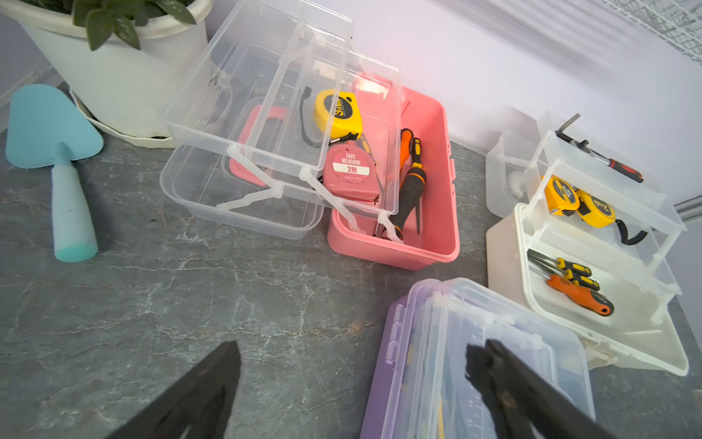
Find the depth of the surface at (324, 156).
21.2 cm.
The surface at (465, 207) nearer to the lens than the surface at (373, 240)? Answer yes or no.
No.
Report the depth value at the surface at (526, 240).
33.6 cm.
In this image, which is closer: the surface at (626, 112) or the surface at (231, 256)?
The surface at (231, 256).
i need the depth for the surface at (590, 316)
40.9 cm.
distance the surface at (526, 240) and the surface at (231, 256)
37.8 cm.
